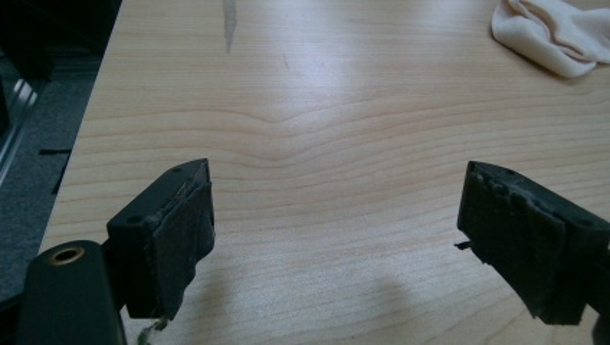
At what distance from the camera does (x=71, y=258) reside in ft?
0.208

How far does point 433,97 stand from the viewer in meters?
0.188

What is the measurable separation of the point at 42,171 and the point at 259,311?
1.056 meters

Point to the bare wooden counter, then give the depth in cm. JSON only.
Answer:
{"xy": [324, 137], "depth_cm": 15.7}

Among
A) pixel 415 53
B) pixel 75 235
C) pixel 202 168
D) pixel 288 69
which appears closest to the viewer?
pixel 202 168

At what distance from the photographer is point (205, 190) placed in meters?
0.089

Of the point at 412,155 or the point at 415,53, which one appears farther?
the point at 415,53

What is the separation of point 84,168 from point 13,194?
97.1 cm

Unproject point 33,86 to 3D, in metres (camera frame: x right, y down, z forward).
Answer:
(-0.933, -0.295, 1.065)

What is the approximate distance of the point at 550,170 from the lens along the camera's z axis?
16.1cm

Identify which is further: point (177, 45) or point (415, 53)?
point (415, 53)

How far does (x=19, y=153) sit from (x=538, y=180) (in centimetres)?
120.9

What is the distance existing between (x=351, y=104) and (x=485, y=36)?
0.500 feet

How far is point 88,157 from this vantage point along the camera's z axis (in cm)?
13.5

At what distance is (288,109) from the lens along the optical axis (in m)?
0.167

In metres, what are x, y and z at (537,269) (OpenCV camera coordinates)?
(0.052, 0.022, 0.070)

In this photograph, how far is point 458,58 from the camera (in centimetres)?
22.0

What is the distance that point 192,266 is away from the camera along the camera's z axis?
0.082m
